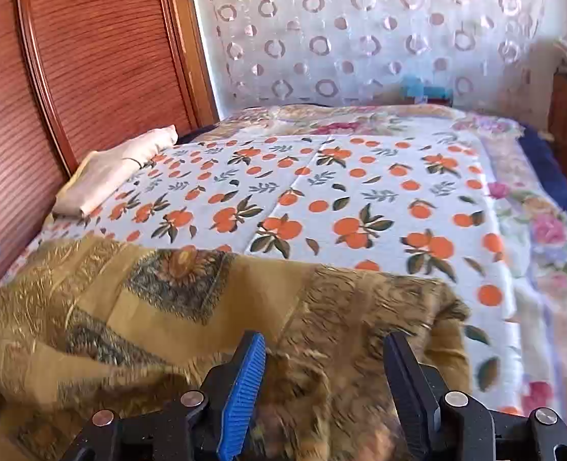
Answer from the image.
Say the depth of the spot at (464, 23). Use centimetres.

Approximately 143.7 centimetres.

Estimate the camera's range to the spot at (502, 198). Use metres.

Approximately 0.686 metres.

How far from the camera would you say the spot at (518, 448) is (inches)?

Approximately 1.9 inches.

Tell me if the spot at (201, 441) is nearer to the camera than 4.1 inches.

Yep.

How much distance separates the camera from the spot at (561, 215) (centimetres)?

Approximately 59.2 centimetres.

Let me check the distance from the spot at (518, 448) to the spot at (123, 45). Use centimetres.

Approximately 140.9 centimetres.

